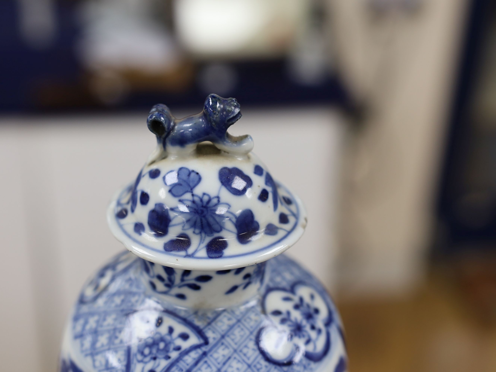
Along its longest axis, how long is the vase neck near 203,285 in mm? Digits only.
58

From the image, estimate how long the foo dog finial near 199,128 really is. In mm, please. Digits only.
49

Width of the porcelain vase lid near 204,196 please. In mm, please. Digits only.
82

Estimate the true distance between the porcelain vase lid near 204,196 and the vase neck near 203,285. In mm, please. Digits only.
47

